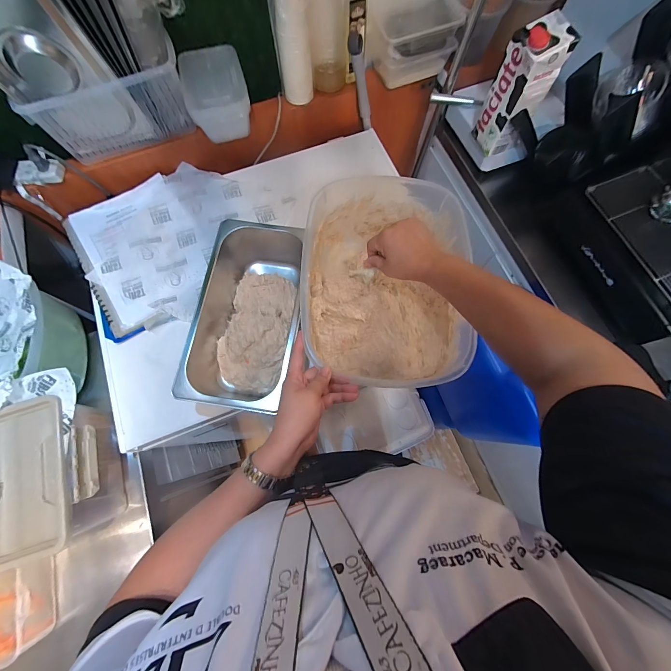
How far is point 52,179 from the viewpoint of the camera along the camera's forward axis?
24.99 inches

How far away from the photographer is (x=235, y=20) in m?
0.630

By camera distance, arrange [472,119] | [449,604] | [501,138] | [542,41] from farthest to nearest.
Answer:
[472,119] > [501,138] > [542,41] > [449,604]

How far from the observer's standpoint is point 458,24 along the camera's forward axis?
61.1 cm

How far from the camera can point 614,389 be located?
0.810 feet

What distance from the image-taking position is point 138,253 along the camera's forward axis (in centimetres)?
63.0

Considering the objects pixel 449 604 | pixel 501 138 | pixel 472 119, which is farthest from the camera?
pixel 472 119

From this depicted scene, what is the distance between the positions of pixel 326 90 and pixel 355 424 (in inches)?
36.70

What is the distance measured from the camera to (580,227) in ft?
1.974

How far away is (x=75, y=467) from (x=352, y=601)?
1.596ft

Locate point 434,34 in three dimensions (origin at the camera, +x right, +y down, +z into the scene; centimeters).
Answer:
(20.2, -61.7, 62.6)

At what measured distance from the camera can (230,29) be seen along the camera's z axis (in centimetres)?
64.0

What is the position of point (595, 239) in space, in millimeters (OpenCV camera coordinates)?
(496, -183, 584)

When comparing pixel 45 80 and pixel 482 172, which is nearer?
pixel 45 80

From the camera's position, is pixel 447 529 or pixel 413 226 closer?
pixel 447 529

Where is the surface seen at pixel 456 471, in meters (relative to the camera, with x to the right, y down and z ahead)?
(0.507, 0.570, 1.279)

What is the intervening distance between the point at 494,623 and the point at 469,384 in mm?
725

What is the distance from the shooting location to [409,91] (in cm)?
77.0

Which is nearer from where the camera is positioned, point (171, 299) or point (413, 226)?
point (413, 226)

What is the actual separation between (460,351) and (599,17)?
0.722m

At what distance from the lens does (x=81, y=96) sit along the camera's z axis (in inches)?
21.18

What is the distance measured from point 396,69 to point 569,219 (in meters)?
0.483

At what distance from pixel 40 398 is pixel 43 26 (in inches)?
23.03
